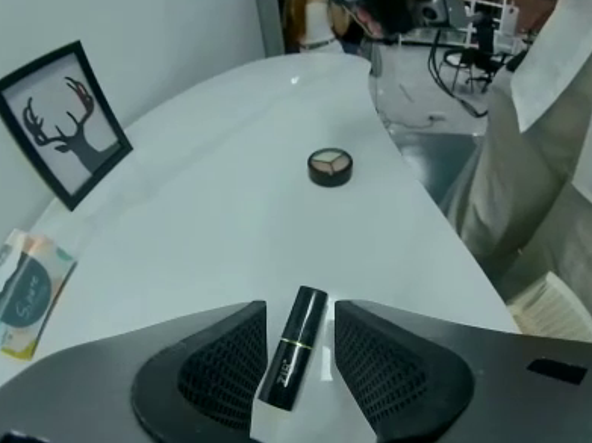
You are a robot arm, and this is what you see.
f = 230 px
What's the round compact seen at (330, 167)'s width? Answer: About 4.6 cm
